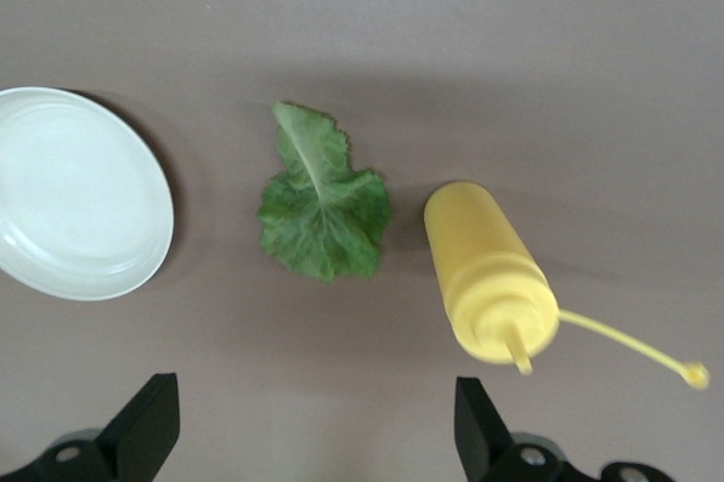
As viewed by the camera, the yellow squeeze bottle seen at column 490, row 270 sits, relative to the gripper fingers, on the right.
toward the yellow squeeze bottle seen at column 490, row 270, the camera-relative depth direction for the lettuce leaf seen at column 322, row 197: closer
In image terms, to be aligned with the gripper, the cream-white plate seen at column 60, row 192 must travel to the right.
The answer for where the yellow squeeze bottle seen at column 490, row 270 is vertically in the image relative to the lettuce leaf seen at column 322, row 197 is down.
